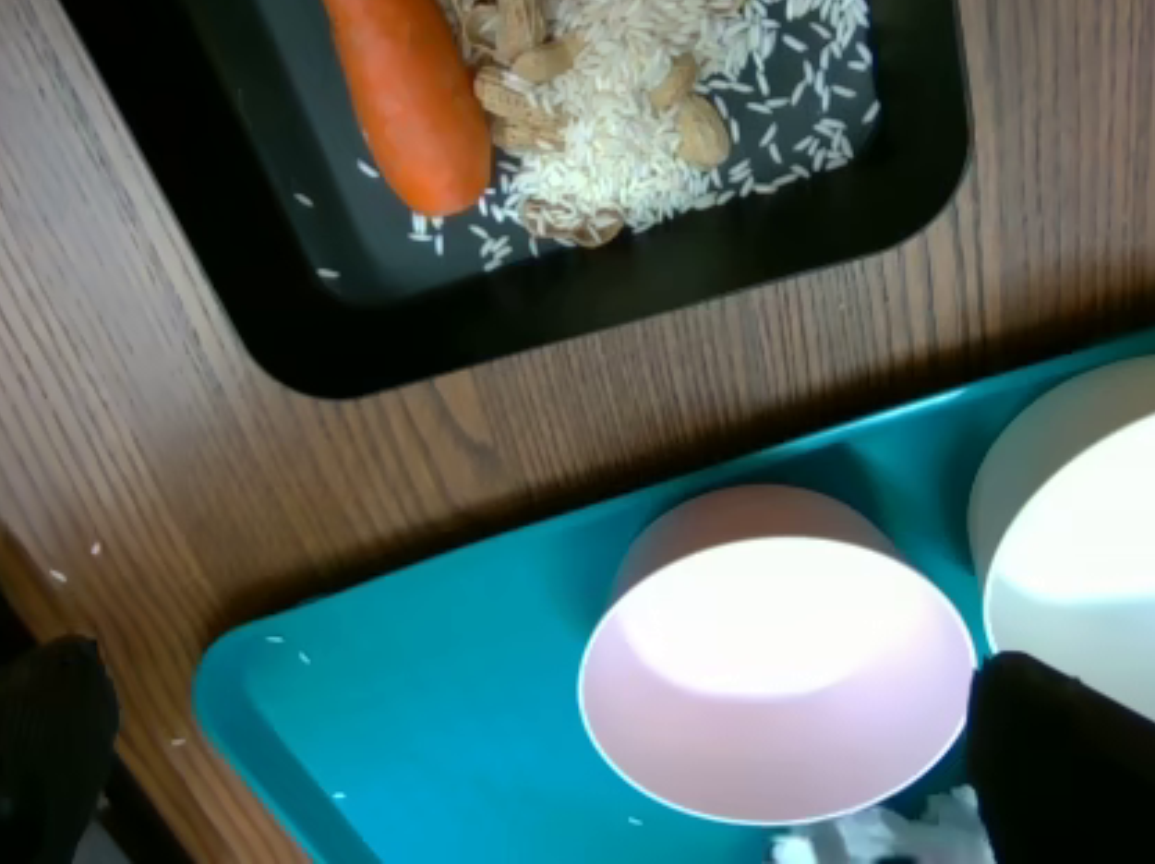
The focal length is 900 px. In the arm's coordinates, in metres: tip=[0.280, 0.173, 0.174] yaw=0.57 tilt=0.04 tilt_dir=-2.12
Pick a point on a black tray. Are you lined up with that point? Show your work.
Black tray: at (278, 325)
Where the gripper would land: (562, 204)
Error right in the picture ~ -0.078 m
Error up in the picture ~ -0.031 m
Picture right, in the arm's axes = (cos(yaw), sin(yaw)) = (cos(0.57), sin(0.57)) = (0.842, 0.540)
Picture up, in the arm's axes = (-sin(yaw), cos(yaw)) = (-0.540, 0.842)
Move = error right * picture right + error up * picture up = -0.078 * (0.842, 0.540) + (-0.031) * (-0.540, 0.842) = (-0.049, -0.068) m
Target = tip + move = (0.280, 0.173) + (-0.049, -0.068) = (0.231, 0.105) m
Length of the move = sqrt((-0.049)**2 + (-0.068)**2) = 0.084 m
Lined up (within 0.02 m)? 0.084 >= 0.02, so no
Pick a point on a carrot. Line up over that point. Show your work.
Carrot: at (389, 34)
Where the gripper would land: (562, 204)
Error right in the picture ~ -0.042 m
Error up in the picture ~ 0.046 m
Picture right, in the arm's axes = (cos(yaw), sin(yaw)) = (cos(0.57), sin(0.57)) = (0.842, 0.540)
Picture up, in the arm's axes = (-sin(yaw), cos(yaw)) = (-0.540, 0.842)
Move = error right * picture right + error up * picture up = -0.042 * (0.842, 0.540) + 0.046 * (-0.540, 0.842) = (-0.060, 0.016) m
Target = tip + move = (0.280, 0.173) + (-0.060, 0.016) = (0.220, 0.189) m
Length of the move = sqrt((-0.060)**2 + 0.016**2) = 0.062 m
Lined up before moving (within 0.02 m)? 0.062 >= 0.02, so no
